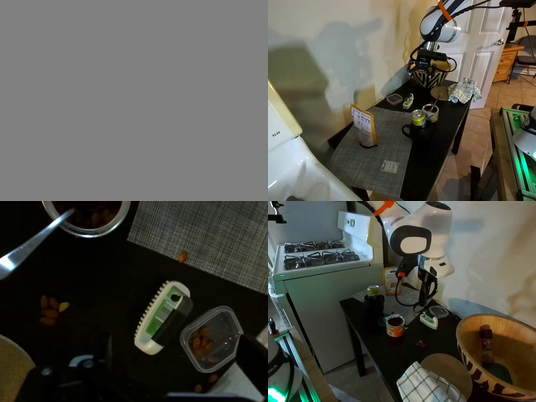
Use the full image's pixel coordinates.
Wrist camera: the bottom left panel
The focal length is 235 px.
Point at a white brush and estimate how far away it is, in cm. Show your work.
Position in the image: (162, 317)
Edges: (141, 350), (184, 285)
Span in pixels = sqrt((184 - 141)^2 + (350 - 285)^2) = 78 px
True span: about 10.4 cm
Depth = focal length * true span / span in pixels = 235 * 10.4 / 78 = 31.3 cm
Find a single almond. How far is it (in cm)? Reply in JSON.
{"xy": [183, 256], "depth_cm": 32.6}
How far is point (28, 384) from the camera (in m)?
0.097
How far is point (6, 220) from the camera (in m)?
0.264
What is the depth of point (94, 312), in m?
0.322
